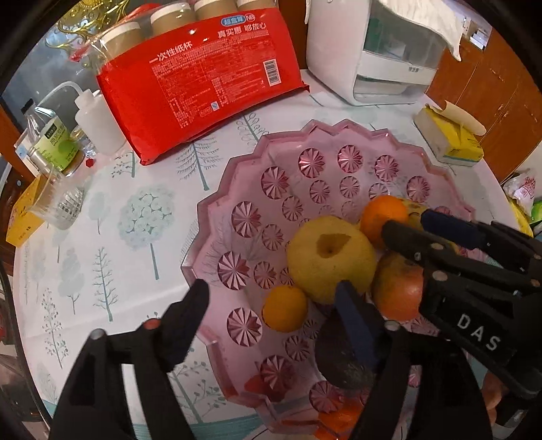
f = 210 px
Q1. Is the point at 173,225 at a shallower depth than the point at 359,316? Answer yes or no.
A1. No

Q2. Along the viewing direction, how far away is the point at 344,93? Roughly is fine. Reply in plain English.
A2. About 28 centimeters from the camera.

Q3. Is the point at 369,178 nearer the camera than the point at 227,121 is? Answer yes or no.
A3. Yes

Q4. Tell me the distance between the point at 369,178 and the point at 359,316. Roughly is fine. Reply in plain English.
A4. Close to 17 centimeters.

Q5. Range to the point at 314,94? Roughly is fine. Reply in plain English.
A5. The point at 314,94 sits about 31 centimeters away.

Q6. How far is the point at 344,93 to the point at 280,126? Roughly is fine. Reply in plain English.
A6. About 13 centimeters.

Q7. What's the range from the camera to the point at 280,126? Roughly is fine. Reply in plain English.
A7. 27 centimeters, roughly.

